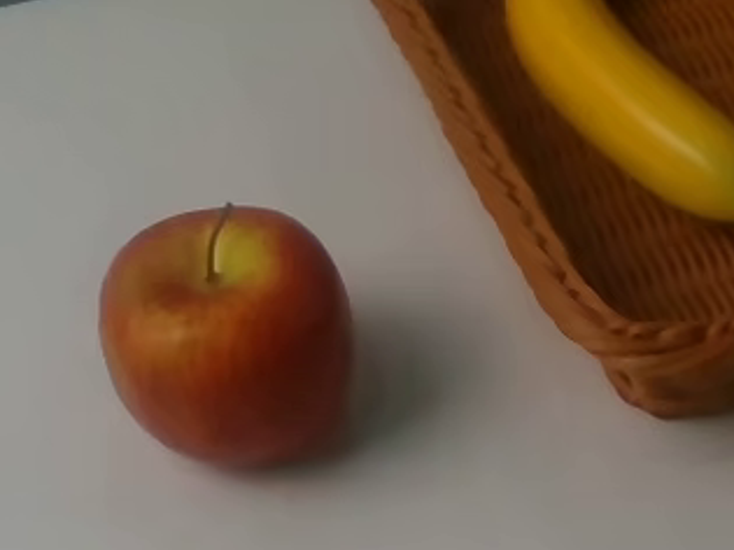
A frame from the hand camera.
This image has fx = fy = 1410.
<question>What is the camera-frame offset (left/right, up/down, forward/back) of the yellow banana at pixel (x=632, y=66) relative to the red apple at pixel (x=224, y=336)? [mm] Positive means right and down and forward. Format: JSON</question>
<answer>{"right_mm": 135, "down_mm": -107, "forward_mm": 102}</answer>
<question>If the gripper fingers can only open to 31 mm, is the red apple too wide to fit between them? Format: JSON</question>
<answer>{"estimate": true}</answer>
